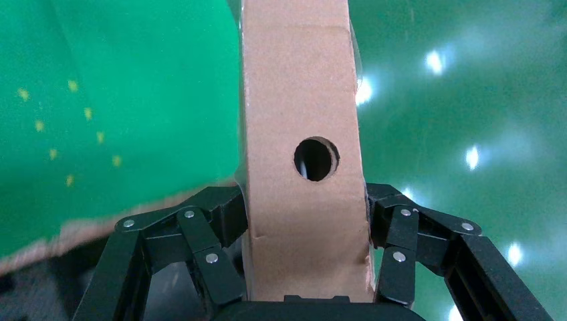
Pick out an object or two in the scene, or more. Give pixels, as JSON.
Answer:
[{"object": "box", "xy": [301, 160]}]

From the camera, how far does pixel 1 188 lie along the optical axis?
47.0cm

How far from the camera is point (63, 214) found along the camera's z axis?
0.49 meters

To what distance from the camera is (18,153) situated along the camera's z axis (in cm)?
48.3

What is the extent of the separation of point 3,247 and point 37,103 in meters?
0.24

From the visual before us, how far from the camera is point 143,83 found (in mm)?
569

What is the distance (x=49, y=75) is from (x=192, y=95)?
0.25 m

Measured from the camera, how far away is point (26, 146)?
0.49 metres

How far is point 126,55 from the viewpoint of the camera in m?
0.57

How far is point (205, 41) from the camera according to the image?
2.050ft

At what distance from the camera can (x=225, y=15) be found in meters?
0.65

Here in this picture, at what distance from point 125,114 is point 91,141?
0.08 meters

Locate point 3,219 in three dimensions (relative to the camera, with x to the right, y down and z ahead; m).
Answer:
(-0.453, 0.089, 0.464)

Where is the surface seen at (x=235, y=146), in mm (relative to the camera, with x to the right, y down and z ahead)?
(-105, -36, 614)

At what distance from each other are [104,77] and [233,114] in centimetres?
24.9
